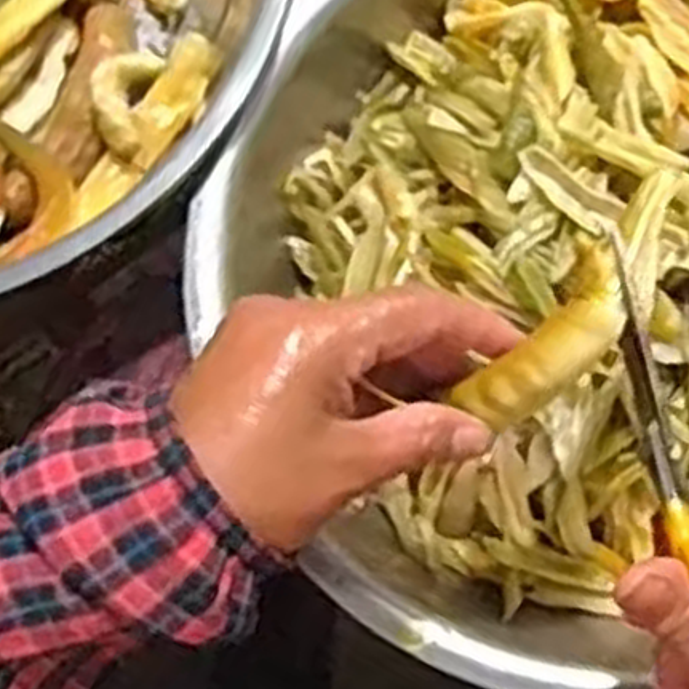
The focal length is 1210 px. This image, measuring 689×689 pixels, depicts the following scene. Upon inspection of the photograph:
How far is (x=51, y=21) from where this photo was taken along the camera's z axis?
0.638 meters

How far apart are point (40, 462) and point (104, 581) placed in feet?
0.134

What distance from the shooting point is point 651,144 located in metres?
0.523

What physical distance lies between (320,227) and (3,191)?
0.161 m

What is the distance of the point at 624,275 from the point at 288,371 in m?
0.112

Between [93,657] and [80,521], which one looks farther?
[93,657]

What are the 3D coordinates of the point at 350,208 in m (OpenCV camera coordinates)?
(0.004, -0.059, 0.546)

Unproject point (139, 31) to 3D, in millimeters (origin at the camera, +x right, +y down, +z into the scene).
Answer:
(-105, -162, 661)

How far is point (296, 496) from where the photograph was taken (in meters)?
0.365

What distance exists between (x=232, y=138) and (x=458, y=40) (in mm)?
111

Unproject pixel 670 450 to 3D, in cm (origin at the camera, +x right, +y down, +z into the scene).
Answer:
(10.2, 3.3, 37.2)

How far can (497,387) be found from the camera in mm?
400

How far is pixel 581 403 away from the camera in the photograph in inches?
19.11

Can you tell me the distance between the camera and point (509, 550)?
1.660 feet

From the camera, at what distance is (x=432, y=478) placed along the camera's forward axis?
0.523m

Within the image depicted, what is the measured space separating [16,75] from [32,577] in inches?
13.92

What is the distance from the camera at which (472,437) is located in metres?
0.403

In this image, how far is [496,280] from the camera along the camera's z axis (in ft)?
1.618

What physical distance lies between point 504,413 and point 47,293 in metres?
0.331
